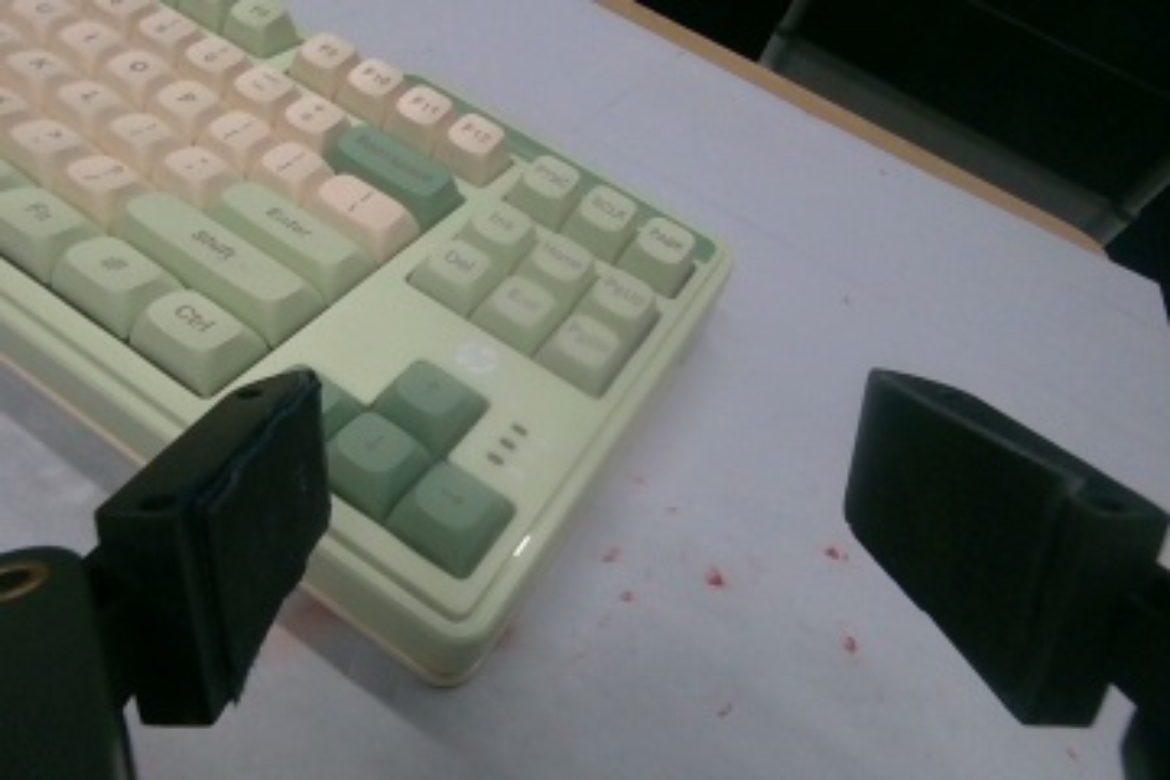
Query: Which vertical edge of the frame is not the closest one to the keyboard @ [190, 203], right or left?
Result: right
Query: If the camera turned toward the keyboard @ [190, 203] and badly overshot, from which edge of the view would the keyboard @ [190, 203] leave, left or right?
Result: right
